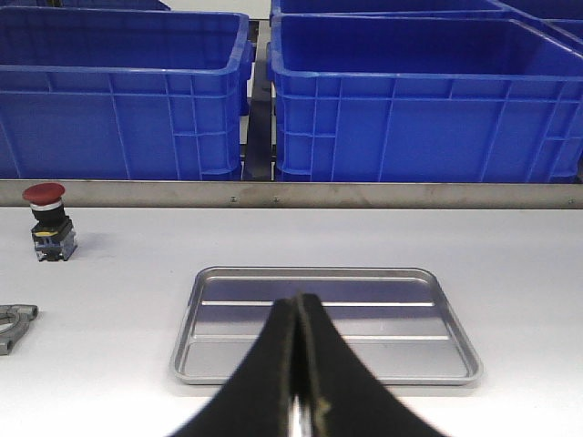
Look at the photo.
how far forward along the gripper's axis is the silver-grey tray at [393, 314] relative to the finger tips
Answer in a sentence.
Depth-wise, along the approach, the silver-grey tray at [393, 314] lies in front of the fingers by 25.0 centimeters.
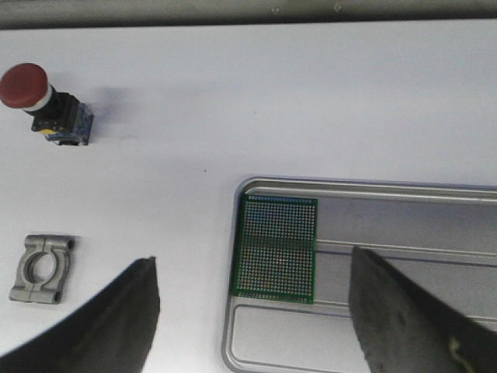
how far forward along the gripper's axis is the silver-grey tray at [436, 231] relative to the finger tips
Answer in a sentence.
Depth-wise, along the approach, the silver-grey tray at [436, 231] lies in front of the fingers by 15.5 centimeters.
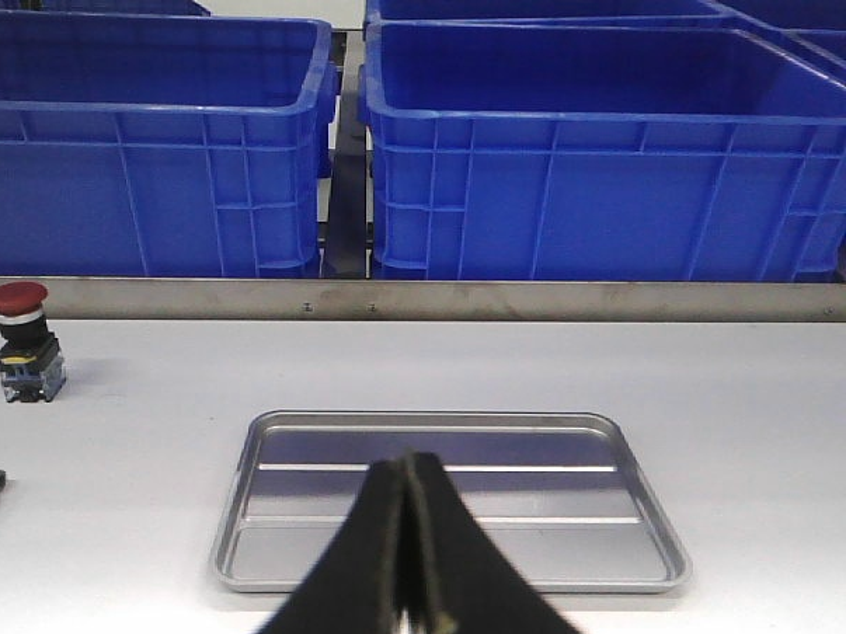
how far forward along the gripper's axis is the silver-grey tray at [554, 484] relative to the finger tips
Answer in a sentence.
Depth-wise, along the approach, the silver-grey tray at [554, 484] lies in front of the fingers by 25.0 centimeters.
